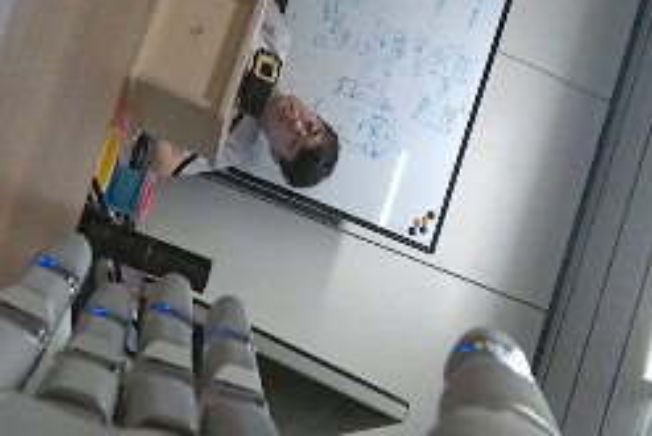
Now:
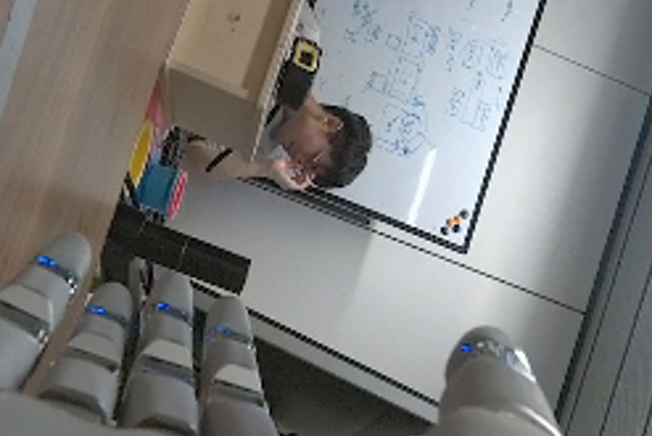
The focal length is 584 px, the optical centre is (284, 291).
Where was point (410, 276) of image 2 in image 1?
[379, 275]
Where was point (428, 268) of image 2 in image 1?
[397, 267]
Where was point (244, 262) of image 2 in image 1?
[206, 263]
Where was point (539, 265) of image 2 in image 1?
[504, 264]
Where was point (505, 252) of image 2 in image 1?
[471, 252]
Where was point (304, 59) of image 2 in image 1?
[264, 70]
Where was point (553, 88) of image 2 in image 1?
[517, 93]
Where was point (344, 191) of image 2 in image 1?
[314, 191]
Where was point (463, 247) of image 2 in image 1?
[430, 247]
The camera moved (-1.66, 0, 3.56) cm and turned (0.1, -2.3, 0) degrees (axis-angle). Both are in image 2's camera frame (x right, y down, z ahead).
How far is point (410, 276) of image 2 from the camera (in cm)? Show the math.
Same point in image 1: (379, 275)
Lens distortion: small
Without the rotation = (379, 275) rotated by (-0.1, 2.3, 0) degrees = (403, 276)
Disparity in x = 403 - 410 = -7 px, too small to triangulate
Estimated depth ≈ 223.9 cm
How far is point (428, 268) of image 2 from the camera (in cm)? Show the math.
Same point in image 1: (397, 267)
Lens distortion: small
Without the rotation = (397, 267) rotated by (-0.1, 2.3, 0) degrees = (422, 268)
Disparity in x = 422 - 428 = -6 px, too small to triangulate
Estimated depth ≈ 224.8 cm
